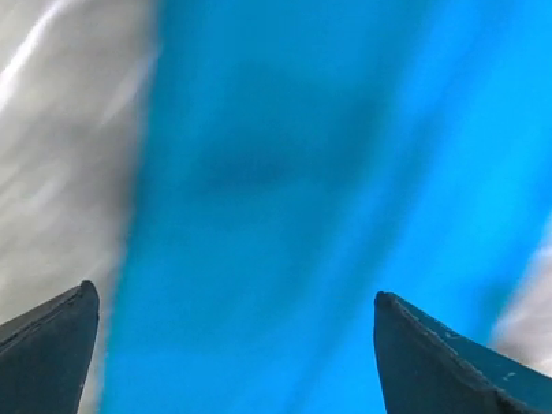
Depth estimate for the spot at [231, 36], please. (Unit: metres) I'd estimate 0.164 metres.
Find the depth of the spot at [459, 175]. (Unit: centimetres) It's about 23.0 centimetres away.
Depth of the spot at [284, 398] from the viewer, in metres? Its depth is about 0.264 metres.
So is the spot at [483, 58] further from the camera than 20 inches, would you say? no
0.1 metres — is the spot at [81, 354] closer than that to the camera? no
